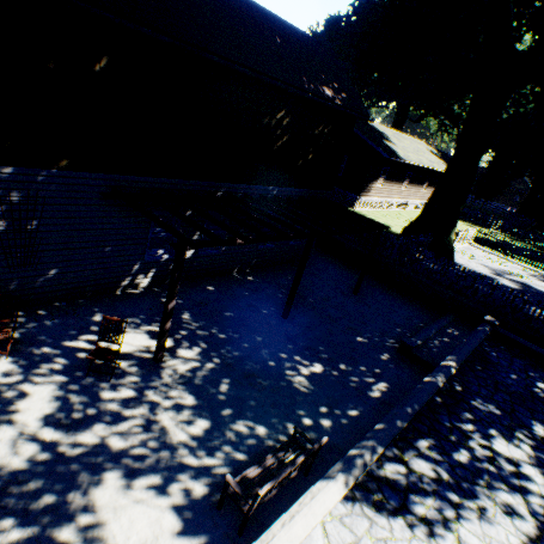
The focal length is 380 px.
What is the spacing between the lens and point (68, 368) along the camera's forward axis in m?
8.07

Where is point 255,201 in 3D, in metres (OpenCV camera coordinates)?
(-0.57, -2.43, 12.85)

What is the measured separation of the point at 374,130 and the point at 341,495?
30728 mm

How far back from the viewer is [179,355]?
946cm

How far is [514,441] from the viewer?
849 centimetres

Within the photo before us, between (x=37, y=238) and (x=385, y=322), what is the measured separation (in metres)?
11.6

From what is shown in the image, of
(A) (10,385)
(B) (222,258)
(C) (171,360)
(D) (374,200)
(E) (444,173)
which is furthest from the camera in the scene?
(D) (374,200)

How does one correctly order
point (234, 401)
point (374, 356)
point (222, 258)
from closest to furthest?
point (234, 401)
point (374, 356)
point (222, 258)

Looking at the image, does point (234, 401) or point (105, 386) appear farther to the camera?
point (234, 401)

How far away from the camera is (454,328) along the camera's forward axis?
612 inches

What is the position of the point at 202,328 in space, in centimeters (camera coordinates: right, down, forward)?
(-195, 153, 1080)

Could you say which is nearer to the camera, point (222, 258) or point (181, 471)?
point (181, 471)

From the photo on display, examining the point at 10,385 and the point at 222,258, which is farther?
the point at 222,258

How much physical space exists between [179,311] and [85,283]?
265 cm

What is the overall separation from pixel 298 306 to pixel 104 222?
7000 mm

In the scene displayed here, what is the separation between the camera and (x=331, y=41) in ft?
217

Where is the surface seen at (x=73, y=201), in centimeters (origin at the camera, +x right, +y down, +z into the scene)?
(-474, -171, 901)

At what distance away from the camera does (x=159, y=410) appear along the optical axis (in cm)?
778

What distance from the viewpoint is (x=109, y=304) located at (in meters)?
10.5

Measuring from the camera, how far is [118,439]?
6.94 metres

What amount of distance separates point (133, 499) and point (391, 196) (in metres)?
31.2

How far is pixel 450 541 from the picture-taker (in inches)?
231

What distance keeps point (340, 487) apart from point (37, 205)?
8244 millimetres
